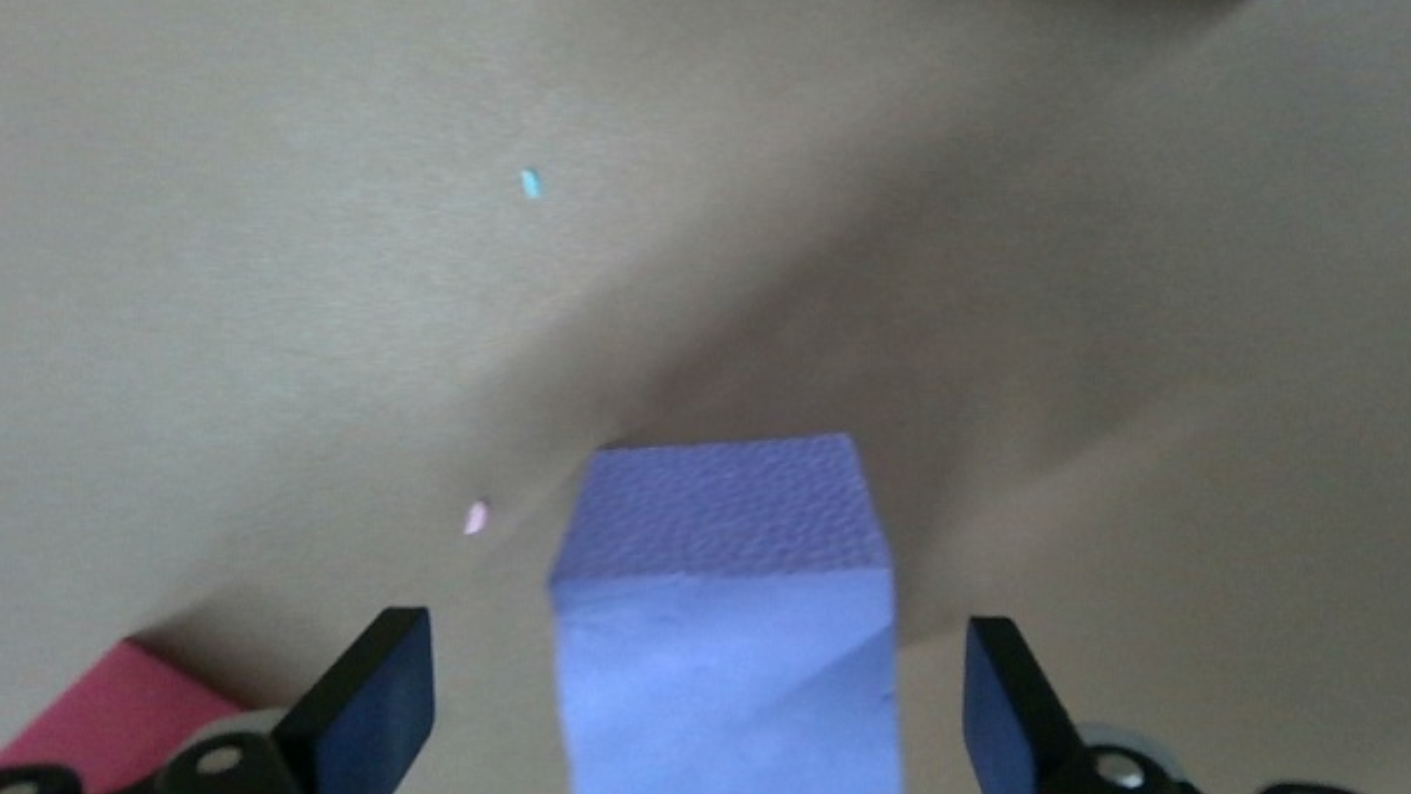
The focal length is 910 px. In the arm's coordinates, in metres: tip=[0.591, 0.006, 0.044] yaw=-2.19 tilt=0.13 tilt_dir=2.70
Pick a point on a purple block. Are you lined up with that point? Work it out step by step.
Purple block: at (728, 647)
Where the gripper would land: (699, 662)
Offset right in the picture ≈ 0.006 m
Offset up in the picture ≈ 0.010 m
Picture right, in the arm's axes = (cos(yaw), sin(yaw)) = (cos(-2.19), sin(-2.19)) = (-0.580, -0.814)
Picture up, in the arm's axes = (-sin(yaw), cos(yaw)) = (0.814, -0.580)
Move = offset right · picture right + offset up · picture up = 0.006 · (-0.580, -0.814) + 0.010 · (0.814, -0.580) = (0.005, -0.011) m
Target = tip + move = (0.591, 0.006) + (0.005, -0.011) = (0.596, -0.005) m
Length of the move = √(0.005² + (-0.011)²) = 0.012 m
Lined up (within 0.02 m)? 0.012 < 0.02, so yes
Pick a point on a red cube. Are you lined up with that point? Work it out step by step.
Red cube: at (115, 717)
Where the gripper would land: (699, 662)
Offset right in the picture ≈ -0.130 m
Offset up in the picture ≈ -0.029 m
Picture right, in the arm's axes = (cos(yaw), sin(yaw)) = (cos(-2.19), sin(-2.19)) = (-0.580, -0.814)
Picture up, in the arm's axes = (-sin(yaw), cos(yaw)) = (0.814, -0.580)
Move = offset right · picture right + offset up · picture up = -0.130 · (-0.580, -0.814) + (-0.029) · (0.814, -0.580) = (0.052, 0.123) m
Target = tip + move = (0.591, 0.006) + (0.052, 0.123) = (0.643, 0.129) m
Length of the move = √(0.052² + 0.123²) = 0.134 m
Lined up (within 0.02 m)? 0.134 ≥ 0.02, so no
